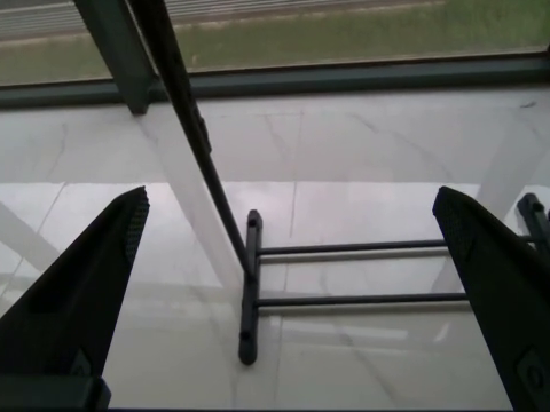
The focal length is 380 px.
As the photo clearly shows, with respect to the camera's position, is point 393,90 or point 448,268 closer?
point 448,268

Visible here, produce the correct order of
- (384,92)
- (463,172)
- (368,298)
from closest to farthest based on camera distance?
(368,298)
(463,172)
(384,92)

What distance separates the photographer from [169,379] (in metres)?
0.789

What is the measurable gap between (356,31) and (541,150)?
637 mm

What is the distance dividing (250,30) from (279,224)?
66.6 cm

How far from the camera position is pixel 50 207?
44.20 inches

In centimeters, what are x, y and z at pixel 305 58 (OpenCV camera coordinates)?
(10.2, -50.0, 127.0)

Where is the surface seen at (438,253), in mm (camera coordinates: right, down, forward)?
(388, 113, 904)

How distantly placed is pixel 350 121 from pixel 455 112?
0.320 m

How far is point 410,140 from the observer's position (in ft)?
3.703

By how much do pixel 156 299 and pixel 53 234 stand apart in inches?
16.42

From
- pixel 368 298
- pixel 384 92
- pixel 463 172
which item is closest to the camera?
pixel 368 298

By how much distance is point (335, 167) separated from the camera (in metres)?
1.099

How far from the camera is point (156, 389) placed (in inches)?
30.63

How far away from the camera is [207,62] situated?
131.0 centimetres

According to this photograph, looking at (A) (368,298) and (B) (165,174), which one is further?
(B) (165,174)

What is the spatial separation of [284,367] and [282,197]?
45.7 centimetres

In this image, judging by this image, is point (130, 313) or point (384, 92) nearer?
point (130, 313)

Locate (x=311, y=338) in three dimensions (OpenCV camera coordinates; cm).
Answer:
(7.8, 28.8, 81.5)

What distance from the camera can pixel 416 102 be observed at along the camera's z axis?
121.9cm

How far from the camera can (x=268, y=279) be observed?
91.4 centimetres

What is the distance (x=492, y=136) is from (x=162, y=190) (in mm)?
982

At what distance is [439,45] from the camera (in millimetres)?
1206
